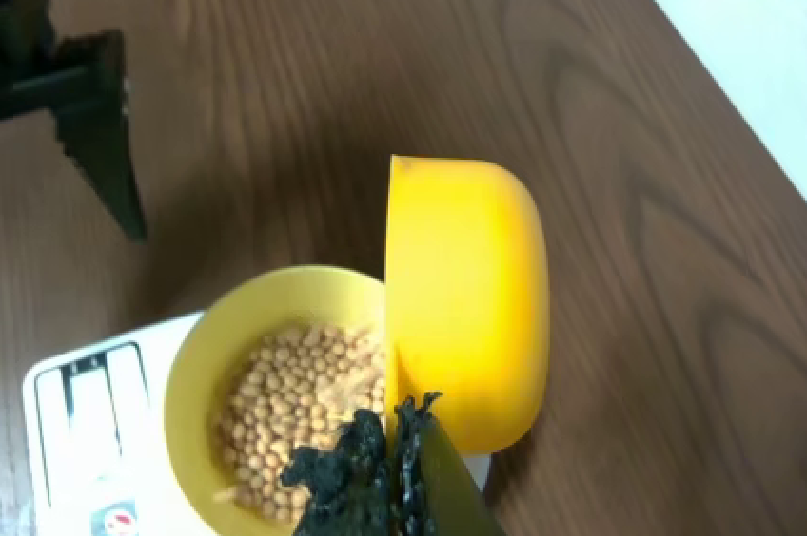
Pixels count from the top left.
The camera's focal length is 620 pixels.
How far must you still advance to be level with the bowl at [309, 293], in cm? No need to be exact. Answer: 17 centimetres
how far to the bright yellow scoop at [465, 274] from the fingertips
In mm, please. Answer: 40 millimetres
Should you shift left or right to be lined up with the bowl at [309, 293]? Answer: Left
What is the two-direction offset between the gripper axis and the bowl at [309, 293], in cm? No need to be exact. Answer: Left by 3 centimetres, then down by 6 centimetres
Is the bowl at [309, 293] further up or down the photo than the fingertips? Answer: Up
